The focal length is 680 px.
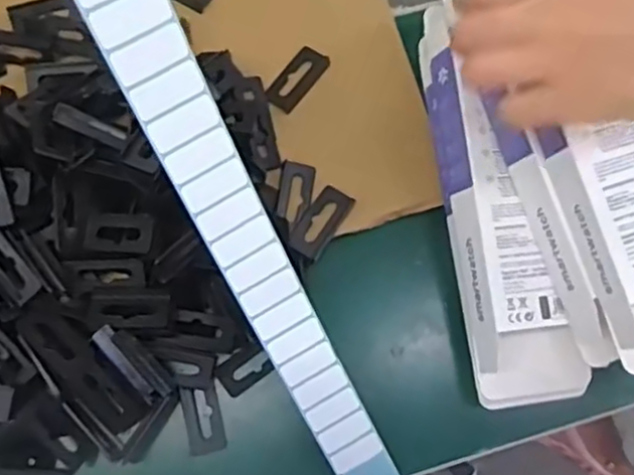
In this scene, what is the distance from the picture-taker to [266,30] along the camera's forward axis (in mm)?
468

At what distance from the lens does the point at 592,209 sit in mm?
343

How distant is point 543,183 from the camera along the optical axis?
37.2 centimetres

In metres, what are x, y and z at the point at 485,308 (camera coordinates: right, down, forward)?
(0.097, 0.041, 0.388)

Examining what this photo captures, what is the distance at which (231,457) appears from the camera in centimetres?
54.6

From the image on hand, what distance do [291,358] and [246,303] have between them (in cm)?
4.5

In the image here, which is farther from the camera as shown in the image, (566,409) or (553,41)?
(566,409)

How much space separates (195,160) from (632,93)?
7.32 inches

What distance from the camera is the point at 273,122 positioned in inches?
17.75

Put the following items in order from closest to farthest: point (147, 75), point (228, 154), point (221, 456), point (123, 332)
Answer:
point (147, 75), point (228, 154), point (123, 332), point (221, 456)

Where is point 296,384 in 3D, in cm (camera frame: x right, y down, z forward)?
(-1.1, 8.1, 37.4)

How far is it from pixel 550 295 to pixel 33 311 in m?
0.304

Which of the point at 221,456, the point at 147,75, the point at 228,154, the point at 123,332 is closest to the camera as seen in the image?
the point at 147,75

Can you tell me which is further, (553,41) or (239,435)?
(239,435)

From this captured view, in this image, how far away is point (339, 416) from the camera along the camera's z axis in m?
0.388

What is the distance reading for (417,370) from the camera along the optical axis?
43.7 centimetres

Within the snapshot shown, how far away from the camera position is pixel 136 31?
263 mm

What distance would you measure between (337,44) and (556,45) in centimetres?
20.2

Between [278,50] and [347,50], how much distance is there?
0.047 m

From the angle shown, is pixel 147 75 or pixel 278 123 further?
pixel 278 123

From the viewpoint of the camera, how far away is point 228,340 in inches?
16.78

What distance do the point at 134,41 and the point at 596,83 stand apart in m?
0.189

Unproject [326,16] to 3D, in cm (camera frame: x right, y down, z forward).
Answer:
(0.7, -15.3, 46.8)
